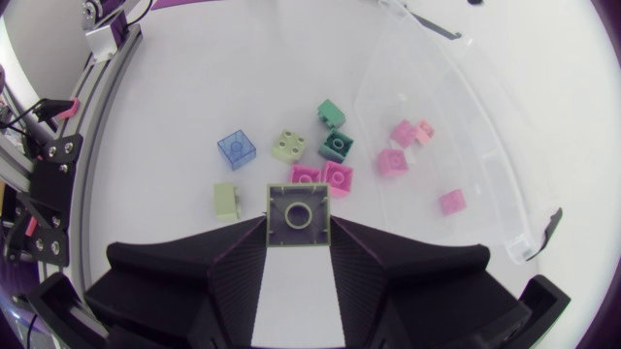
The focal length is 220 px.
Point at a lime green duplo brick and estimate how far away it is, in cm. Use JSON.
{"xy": [287, 149], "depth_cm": 24.3}
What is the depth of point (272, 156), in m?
0.257
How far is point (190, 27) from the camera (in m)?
0.349
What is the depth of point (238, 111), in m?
0.276
